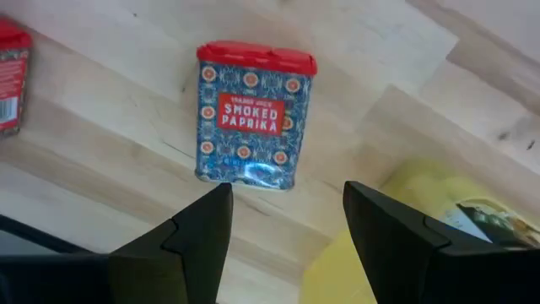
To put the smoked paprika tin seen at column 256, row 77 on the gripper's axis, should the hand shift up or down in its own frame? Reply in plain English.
Shift up.
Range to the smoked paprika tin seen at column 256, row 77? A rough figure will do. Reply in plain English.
It's about 15 centimeters away.
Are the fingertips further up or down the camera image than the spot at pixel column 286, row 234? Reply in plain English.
In the camera image, the fingertips appear further up.
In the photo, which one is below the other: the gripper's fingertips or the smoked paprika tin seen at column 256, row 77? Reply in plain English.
The gripper's fingertips appear below the smoked paprika tin seen at column 256, row 77 in the photo.
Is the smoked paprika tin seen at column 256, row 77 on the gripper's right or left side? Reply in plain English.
Left.
